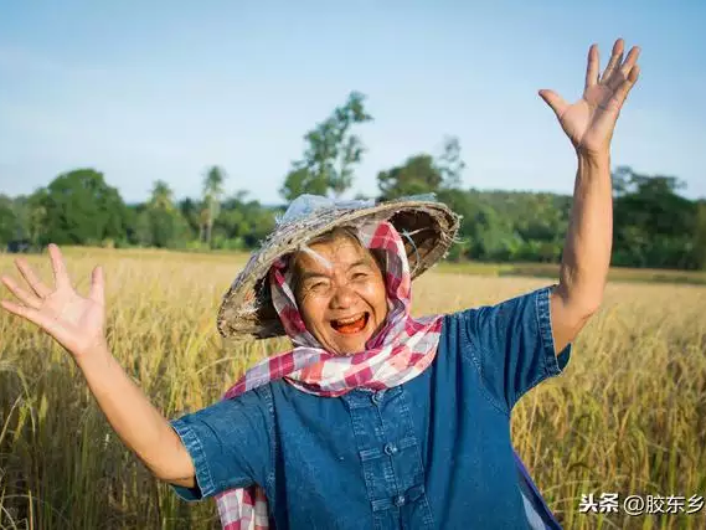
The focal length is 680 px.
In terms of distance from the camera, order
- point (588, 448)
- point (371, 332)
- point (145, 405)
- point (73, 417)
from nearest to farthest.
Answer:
point (145, 405) < point (371, 332) < point (73, 417) < point (588, 448)

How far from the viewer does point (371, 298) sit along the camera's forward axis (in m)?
1.63

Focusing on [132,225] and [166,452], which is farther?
[132,225]

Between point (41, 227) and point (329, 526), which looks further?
point (41, 227)

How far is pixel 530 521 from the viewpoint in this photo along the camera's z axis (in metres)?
1.58

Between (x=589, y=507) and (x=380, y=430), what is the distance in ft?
4.53

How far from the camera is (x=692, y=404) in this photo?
341 cm

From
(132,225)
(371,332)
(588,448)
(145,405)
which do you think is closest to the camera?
(145,405)

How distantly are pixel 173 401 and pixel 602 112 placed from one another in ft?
5.80

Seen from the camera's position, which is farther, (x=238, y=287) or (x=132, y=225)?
(x=132, y=225)

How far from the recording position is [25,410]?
2.22 meters

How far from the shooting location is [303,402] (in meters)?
1.51

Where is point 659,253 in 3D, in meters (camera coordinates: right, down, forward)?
(21.08, -0.77, 47.07)

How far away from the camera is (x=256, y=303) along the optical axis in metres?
1.92

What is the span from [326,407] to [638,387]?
2826mm

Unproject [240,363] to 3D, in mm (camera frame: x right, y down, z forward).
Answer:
(-481, 417, 2893)

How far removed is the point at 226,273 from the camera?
1016cm

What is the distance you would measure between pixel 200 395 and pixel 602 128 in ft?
5.77

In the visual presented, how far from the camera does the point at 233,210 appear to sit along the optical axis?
6736 centimetres

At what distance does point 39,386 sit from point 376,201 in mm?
1589

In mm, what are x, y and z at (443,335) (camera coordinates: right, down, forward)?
(213, 166, 1602)

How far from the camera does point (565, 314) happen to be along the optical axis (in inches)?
59.0

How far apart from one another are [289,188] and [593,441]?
44771 mm
